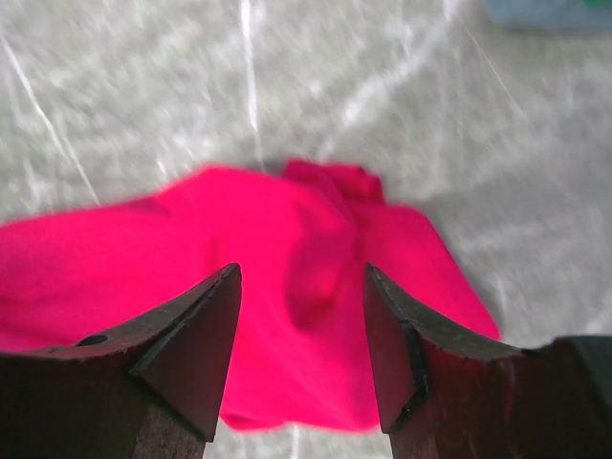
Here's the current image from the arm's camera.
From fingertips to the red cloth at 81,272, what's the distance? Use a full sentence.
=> Measured from the fingertips, the red cloth at 81,272 is 0.198 m away.
